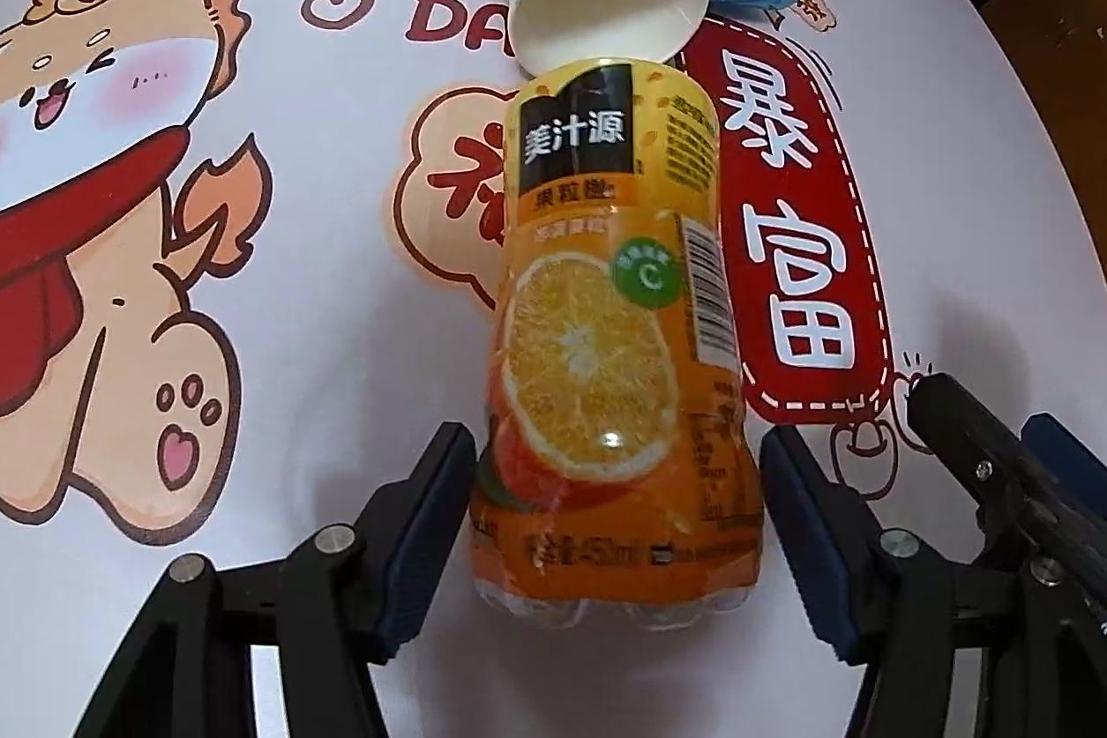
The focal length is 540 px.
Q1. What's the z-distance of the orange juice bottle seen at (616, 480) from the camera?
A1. 8.8 cm

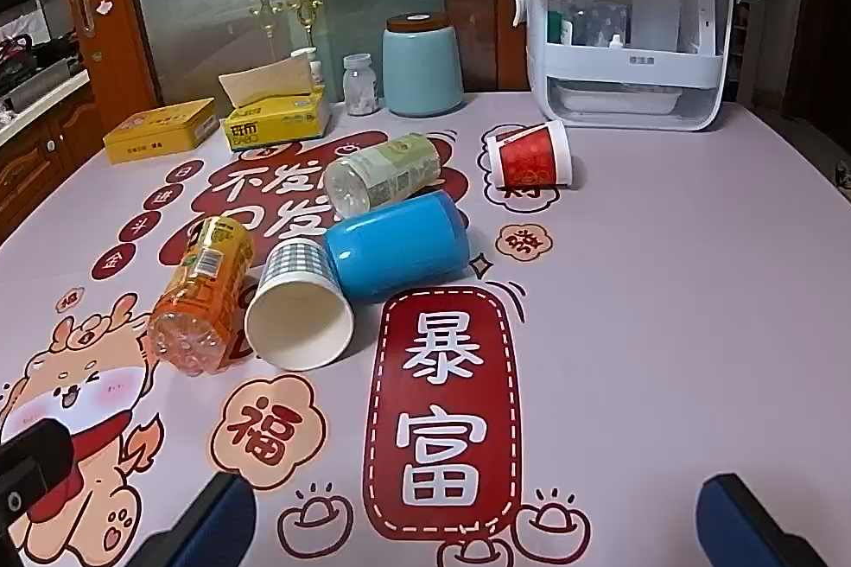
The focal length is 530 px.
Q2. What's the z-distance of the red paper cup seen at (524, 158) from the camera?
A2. 49.2 cm

